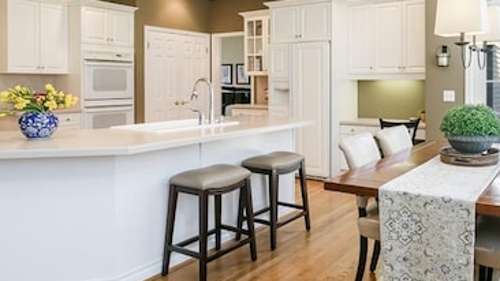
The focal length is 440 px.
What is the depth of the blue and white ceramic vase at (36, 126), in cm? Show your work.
Edge pixels: (18, 123), (58, 123)
Physical size ≈ 24.0 cm
Size in pixels = 58 - 18 = 40 px
Distance from the camera = focal length · physical size / size in pixels = 440 · 24.0 / 40 = 264.0 cm
